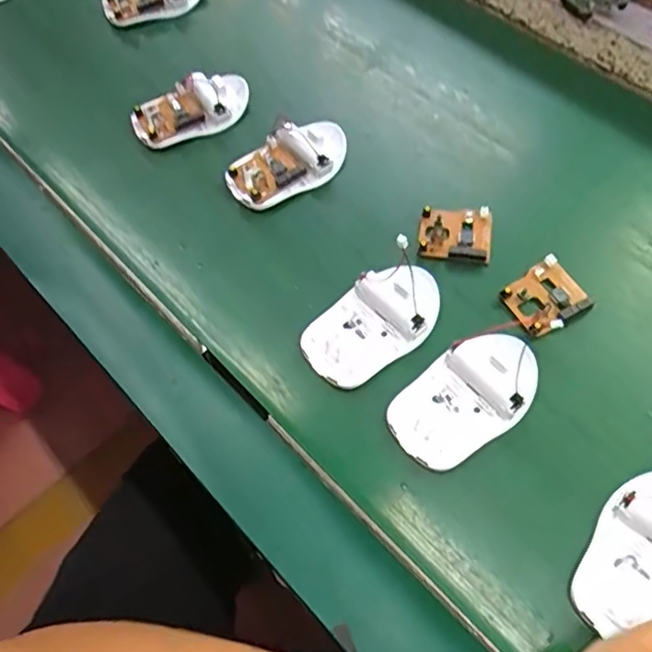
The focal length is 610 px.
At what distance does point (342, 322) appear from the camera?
0.40 meters

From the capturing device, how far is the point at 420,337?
0.40m

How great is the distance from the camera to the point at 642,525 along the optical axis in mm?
324

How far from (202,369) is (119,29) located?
0.39 metres

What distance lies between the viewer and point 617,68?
523 millimetres

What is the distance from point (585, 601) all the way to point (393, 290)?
20.5cm

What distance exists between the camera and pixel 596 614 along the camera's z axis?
309mm

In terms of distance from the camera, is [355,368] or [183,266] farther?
[183,266]

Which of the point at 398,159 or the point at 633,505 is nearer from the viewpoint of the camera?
the point at 633,505

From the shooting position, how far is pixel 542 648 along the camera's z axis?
309 mm

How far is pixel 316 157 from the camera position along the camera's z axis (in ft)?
1.53

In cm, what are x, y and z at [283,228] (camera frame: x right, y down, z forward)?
(-3.3, -7.5, 47.3)

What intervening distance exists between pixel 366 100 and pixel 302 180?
0.373 feet

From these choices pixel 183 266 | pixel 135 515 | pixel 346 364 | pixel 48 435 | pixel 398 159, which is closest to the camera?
pixel 346 364

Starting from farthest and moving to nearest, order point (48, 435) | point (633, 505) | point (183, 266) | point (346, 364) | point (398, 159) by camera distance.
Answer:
point (48, 435) → point (398, 159) → point (183, 266) → point (346, 364) → point (633, 505)

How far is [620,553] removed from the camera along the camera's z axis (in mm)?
326

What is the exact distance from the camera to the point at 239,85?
523 millimetres

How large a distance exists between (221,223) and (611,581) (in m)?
0.34

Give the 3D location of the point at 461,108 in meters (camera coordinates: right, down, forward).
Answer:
(0.112, -0.180, 0.505)

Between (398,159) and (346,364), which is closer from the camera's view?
(346,364)

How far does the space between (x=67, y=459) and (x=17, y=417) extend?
0.413 ft

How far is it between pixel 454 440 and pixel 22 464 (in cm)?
107.6

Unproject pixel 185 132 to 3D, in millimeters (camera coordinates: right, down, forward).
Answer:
(-115, -159, 501)
